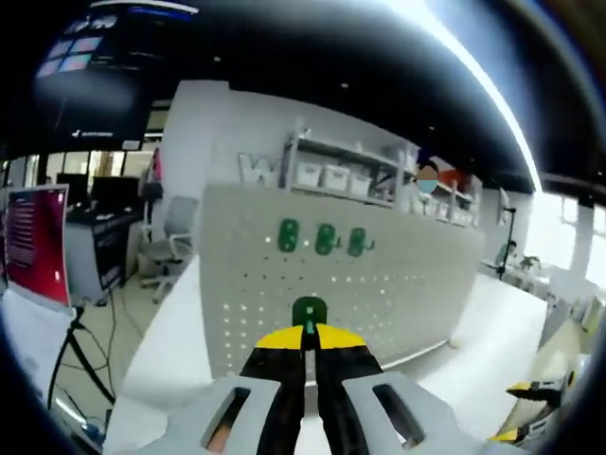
How far away does the upright green hook at column 309, row 311 sit from the point where this was shot in centimetres?
12.5 cm
The grey office chair at column 170, row 237 or the point at column 366, row 232: which one is farther away from the camera?
the grey office chair at column 170, row 237
Estimate the real-world distance between the point at column 401, row 175 and the grey office chair at column 170, row 237. Give it in centimetres.
281.5 cm
How much distance separates the camera from the point at column 404, row 371 in centimetres?
37.7 cm
